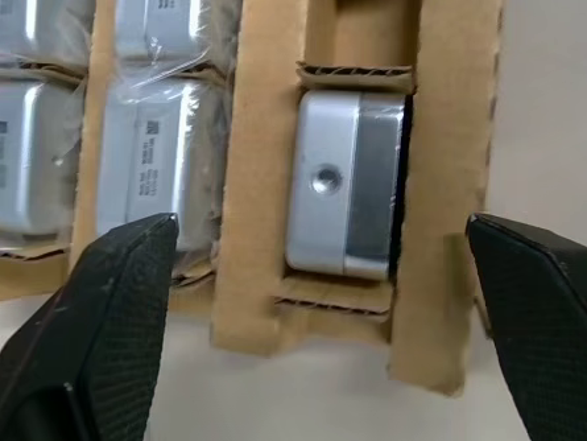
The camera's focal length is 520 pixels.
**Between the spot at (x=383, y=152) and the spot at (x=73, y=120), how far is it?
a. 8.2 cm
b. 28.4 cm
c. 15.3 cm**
a.

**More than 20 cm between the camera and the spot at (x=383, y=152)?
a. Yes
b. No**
b.

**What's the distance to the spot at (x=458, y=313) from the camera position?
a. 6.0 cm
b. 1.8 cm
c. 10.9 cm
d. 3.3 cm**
c.

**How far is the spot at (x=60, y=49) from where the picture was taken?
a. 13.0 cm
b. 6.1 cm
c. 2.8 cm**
a.

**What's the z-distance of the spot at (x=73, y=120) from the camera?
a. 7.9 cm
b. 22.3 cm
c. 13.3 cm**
c.

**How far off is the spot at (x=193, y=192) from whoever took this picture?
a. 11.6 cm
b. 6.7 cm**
a.

